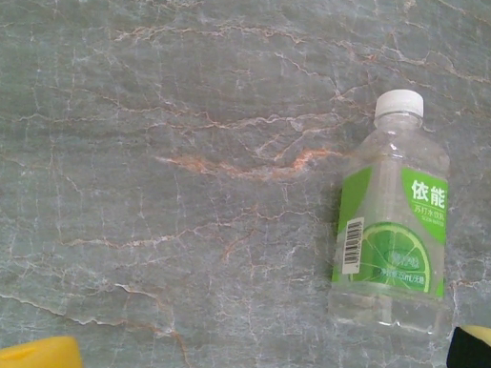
Q1. Please report the distance between the fingertips and the green bottle at 391,215. Give it in m.
A1. 0.147m

